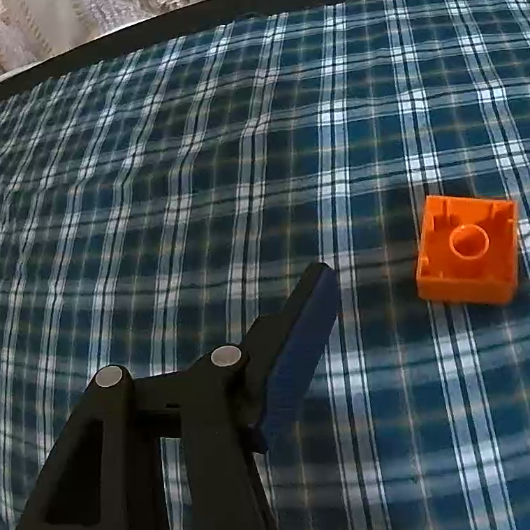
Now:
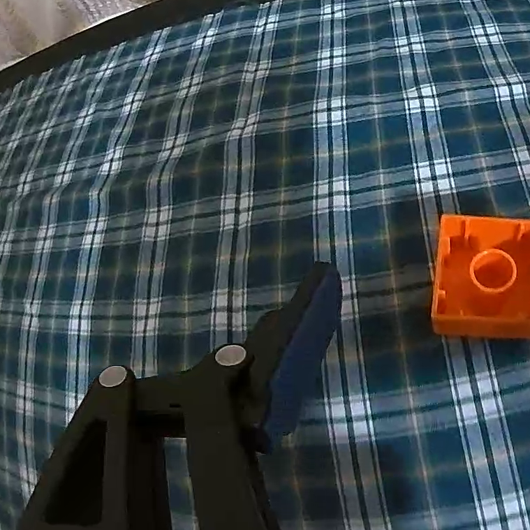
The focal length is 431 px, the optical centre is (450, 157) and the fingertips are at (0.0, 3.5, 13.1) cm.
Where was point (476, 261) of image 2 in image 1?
[454, 234]
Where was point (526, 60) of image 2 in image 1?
[507, 67]
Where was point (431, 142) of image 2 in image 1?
[420, 139]
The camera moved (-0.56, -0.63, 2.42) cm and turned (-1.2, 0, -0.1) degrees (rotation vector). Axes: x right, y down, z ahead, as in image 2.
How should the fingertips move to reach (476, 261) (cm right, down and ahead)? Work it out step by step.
Same point in image 1: (454, 234)
Lens distortion: small
With the camera's turn undone = (454, 234) rotated by (1.2, 0, 0.1) degrees = (454, 225)
Parallax in y = 225 − 261 = -36 px
Pixels from centre = 225 − 157 = 68 px
Depth = (focal length × move down − pixels from centre × move ahead) ÷ parallax = (431 × (-0.63) − 68 × 2.42) ÷ (-36) = (-271.53 − 164.56) ÷ (-36) = -436.09 ÷ (-36) = 12.1 cm
Right of the camera = (x − centre x) × depth ÷ focal length = (476 − 450) × 12.1 ÷ 431 = 0.7 cm
Down from the camera = (y − centre y) × depth ÷ focal length = (261 − 157) × 12.1 ÷ 431 = 2.9 cm
Offset = (right, down, depth) − fingertips = (0.7, 2.9, 12.1) − (0.0, 3.5, 13.1) = (0.7, -0.6, -1.0) cm
Between the fingers? yes
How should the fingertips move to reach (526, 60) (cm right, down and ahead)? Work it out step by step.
Same point in image 1: (507, 67)
Lens distortion: small
With the camera's turn undone = (507, 67) rotated by (1.2, 0, 0.1) degrees = (507, 58)
Parallax in x = 507 − 526 = -19 px
Pixels from centre = 507 − 450 = 57 px
Depth = (focal length × move right − pixels from centre × move ahead) ÷ parallax = (431 × (-0.56) − 57 × 2.42) ÷ (-19) = (-241.36 − 137.94) ÷ (-19) = -379.3 ÷ (-19) = 20.0 cm
Right of the camera ≈ 3.6 cm
Down from the camera ≈ -4.6 cm
Offset = (right, down, depth) − fingertips = (3.6, -4.6, 20.0) − (0.0, 3.5, 13.1) = (3.6, -8.1, 6.9) cm
Between the fingers? no
